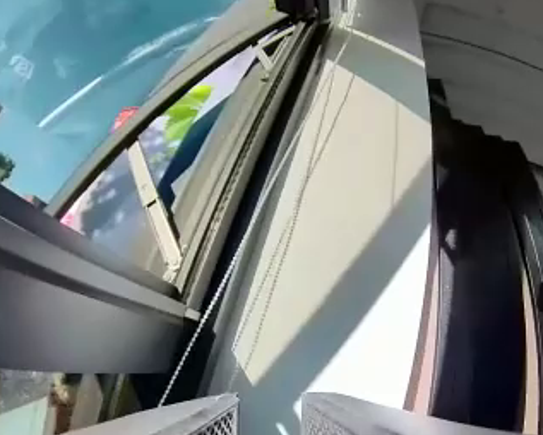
<question>Next, the distance between pixel (x=345, y=100) and pixel (x=273, y=190). Give it in mm. Number only.</question>
<answer>264</answer>
<question>What's the z-distance of pixel (x=149, y=336) from the camera, in mm? Number only.</question>
<answer>234</answer>
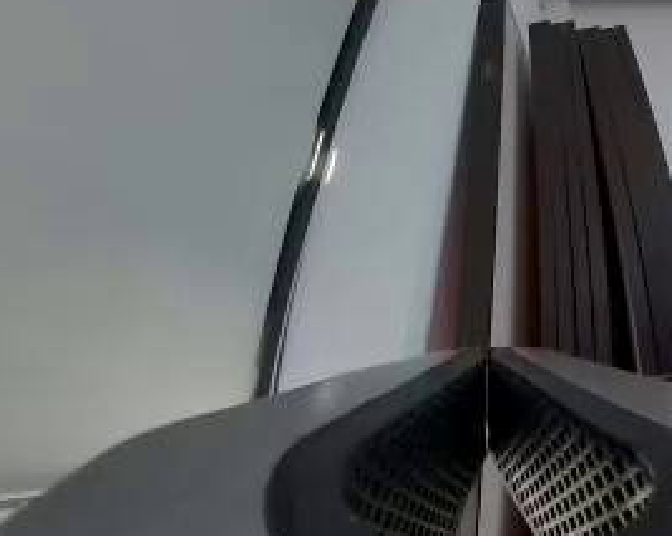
<question>Next, the distance between pixel (x=615, y=187) and pixel (x=210, y=6). Give it in mm. Number only.</question>
<answer>795</answer>
<question>What's the z-distance of pixel (x=388, y=280) from the camera, in mm? Number only.</question>
<answer>678</answer>
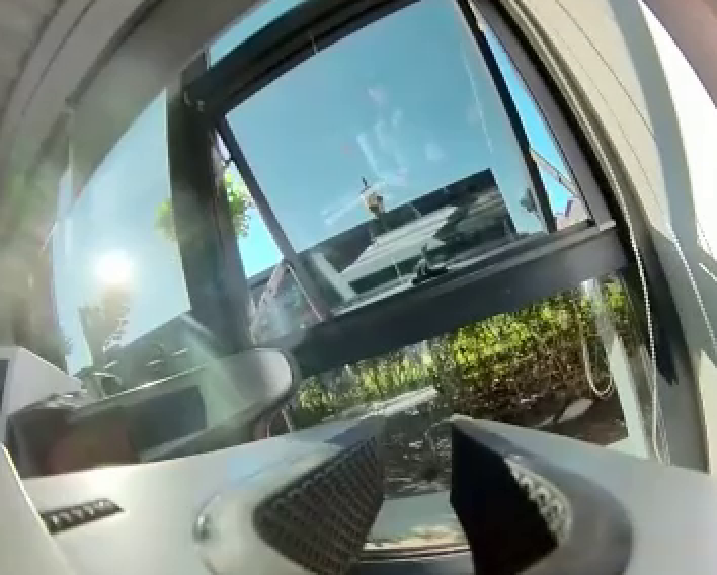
<question>Next, the distance between pixel (x=229, y=57) and pixel (x=661, y=381). Give it in mm. Number only.</question>
<answer>1357</answer>
<question>What's the z-distance of pixel (x=308, y=250) from the camera, in mm? Number only.</question>
<answer>1065</answer>
